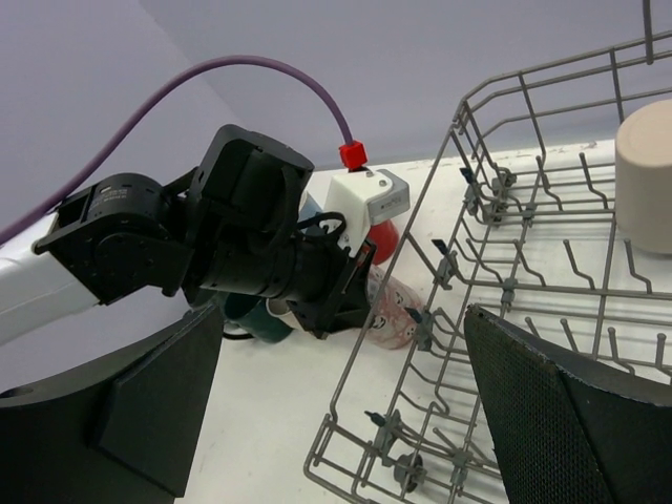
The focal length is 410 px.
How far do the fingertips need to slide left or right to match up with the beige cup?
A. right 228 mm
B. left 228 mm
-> A.
